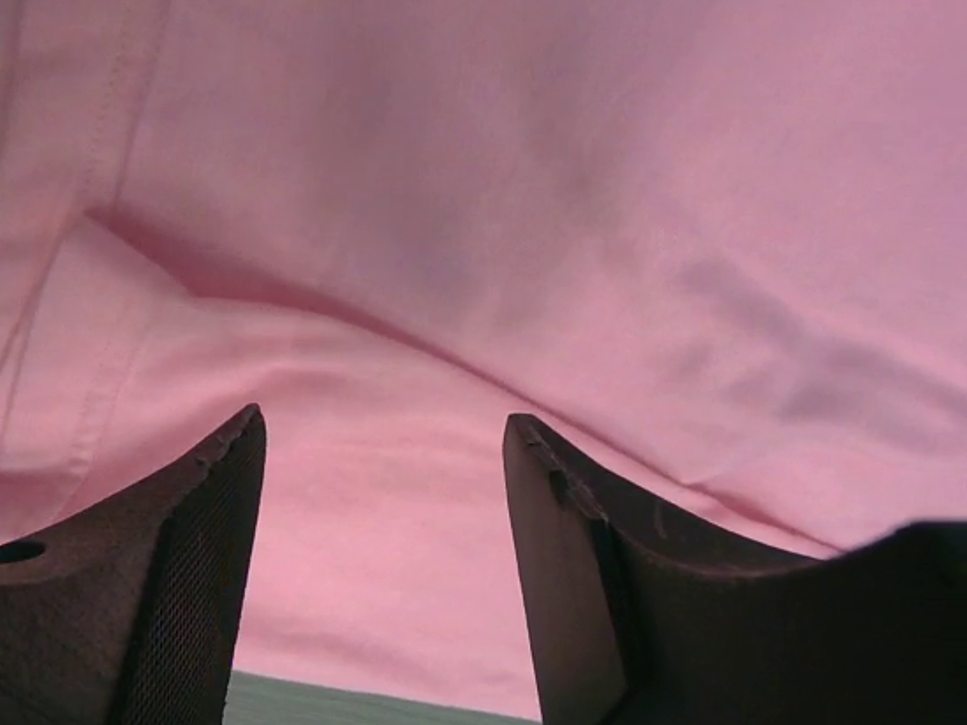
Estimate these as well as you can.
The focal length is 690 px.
**Question:** how far is the hand from the pink cloth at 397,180 at the finger tips
Round it. Reply in plain English.
**Answer:** Distance from the claw tips to the pink cloth is estimated at 0.05 m.

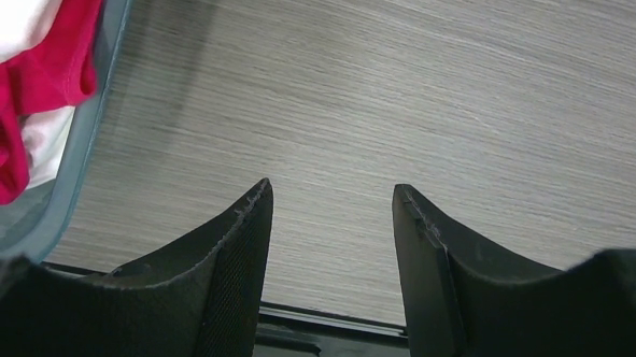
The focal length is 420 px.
**Question:** how far is the hand from the white cloth at 44,129 at the finger tips
Round it. Reply in plain English.
**Answer:** Distance from the claw tips to the white cloth at 44,129 is estimated at 0.18 m.

